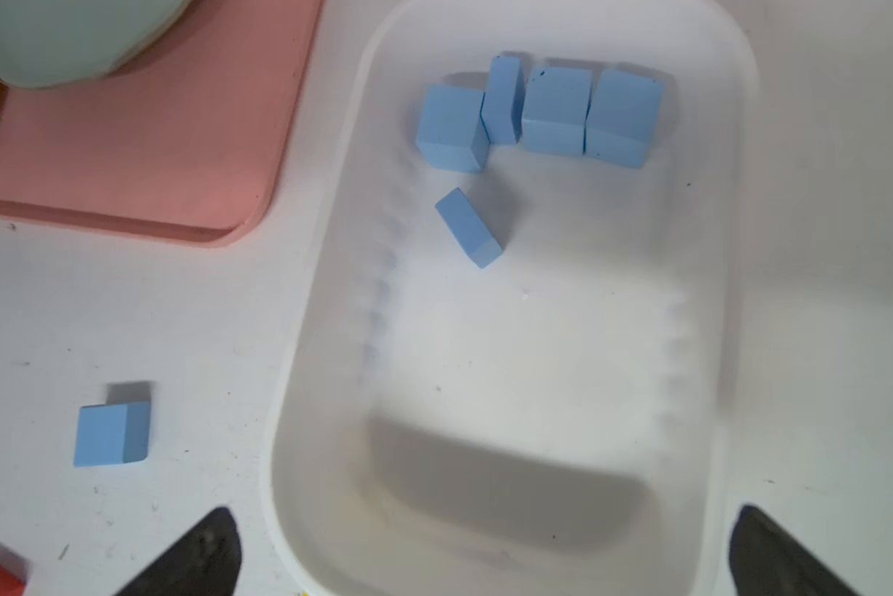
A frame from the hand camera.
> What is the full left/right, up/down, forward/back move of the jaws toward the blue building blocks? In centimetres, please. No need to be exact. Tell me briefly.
Approximately 3 cm right, 4 cm up and 17 cm forward.
